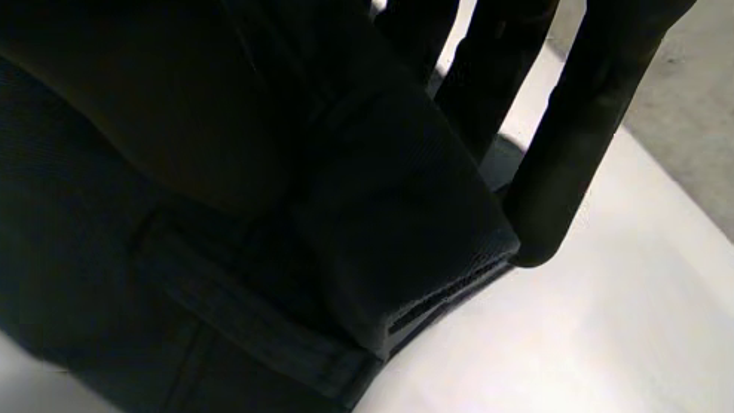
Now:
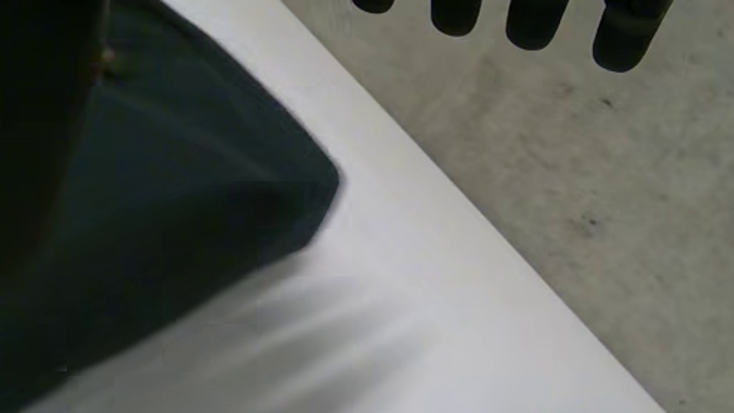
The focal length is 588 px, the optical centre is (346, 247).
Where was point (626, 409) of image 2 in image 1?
[690, 230]
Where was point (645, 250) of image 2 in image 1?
[720, 87]
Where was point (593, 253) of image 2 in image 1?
[668, 93]
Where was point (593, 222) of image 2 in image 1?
[670, 62]
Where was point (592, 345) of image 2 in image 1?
[662, 178]
